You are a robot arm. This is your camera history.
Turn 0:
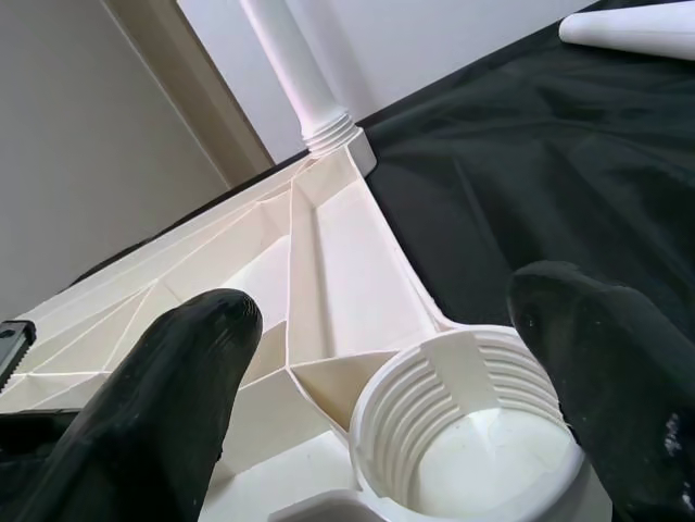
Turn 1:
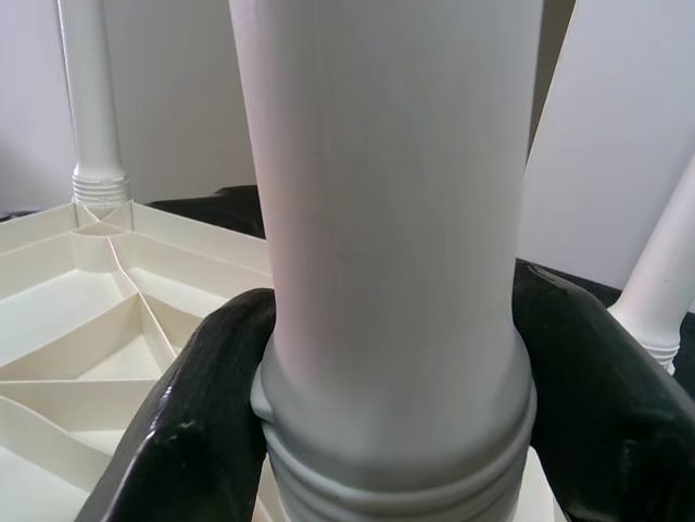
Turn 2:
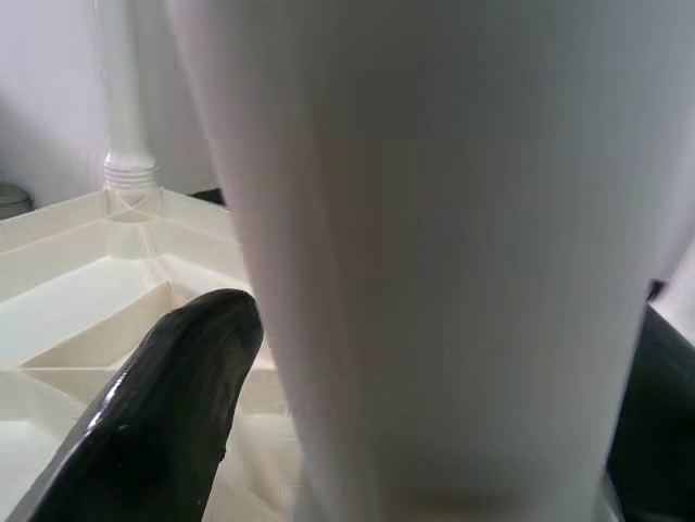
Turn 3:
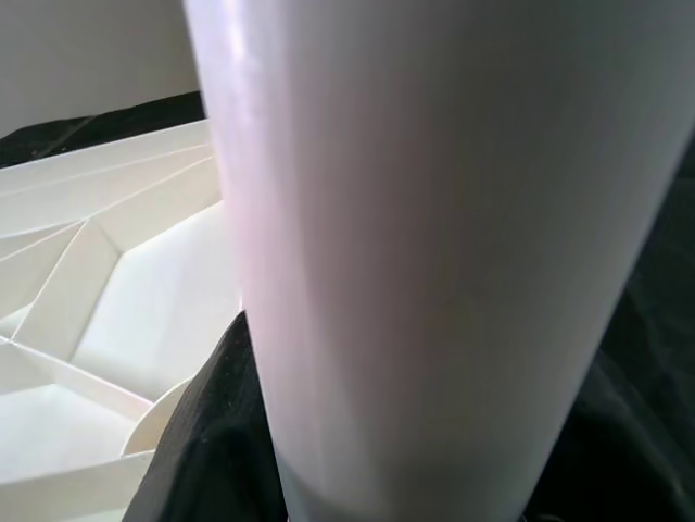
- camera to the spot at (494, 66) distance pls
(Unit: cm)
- About 4.1 cm.
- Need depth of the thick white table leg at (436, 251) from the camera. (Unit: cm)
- About 4.9 cm.
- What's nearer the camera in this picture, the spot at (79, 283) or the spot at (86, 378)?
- The spot at (86, 378).
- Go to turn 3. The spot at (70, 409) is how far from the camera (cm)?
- About 22.8 cm.
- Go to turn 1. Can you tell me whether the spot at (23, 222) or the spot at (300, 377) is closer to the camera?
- The spot at (300, 377).
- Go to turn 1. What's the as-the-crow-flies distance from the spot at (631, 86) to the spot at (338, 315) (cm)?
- About 43.8 cm.
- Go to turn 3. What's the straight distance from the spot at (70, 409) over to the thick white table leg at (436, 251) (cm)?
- About 25.1 cm.
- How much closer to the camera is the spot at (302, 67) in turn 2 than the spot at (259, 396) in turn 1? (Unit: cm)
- 2.0 cm.
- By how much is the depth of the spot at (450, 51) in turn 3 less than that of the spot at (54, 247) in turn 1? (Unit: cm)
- 32.8 cm.
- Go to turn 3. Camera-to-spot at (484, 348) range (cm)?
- About 5.5 cm.
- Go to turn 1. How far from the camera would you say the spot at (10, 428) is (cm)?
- About 21.6 cm.
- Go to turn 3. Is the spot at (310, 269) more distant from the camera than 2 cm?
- Yes.
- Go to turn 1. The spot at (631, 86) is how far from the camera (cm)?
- About 38.1 cm.
